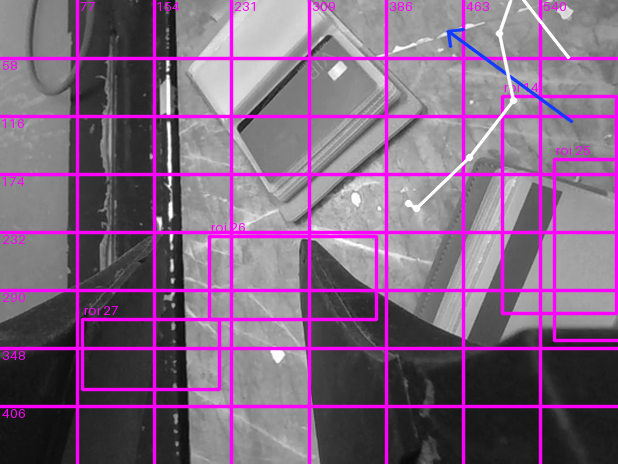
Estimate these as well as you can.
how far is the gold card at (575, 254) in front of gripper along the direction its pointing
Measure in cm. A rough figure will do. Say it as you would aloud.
Four centimetres.
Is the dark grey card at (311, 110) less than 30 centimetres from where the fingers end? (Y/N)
Y.
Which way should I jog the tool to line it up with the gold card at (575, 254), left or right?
Right.
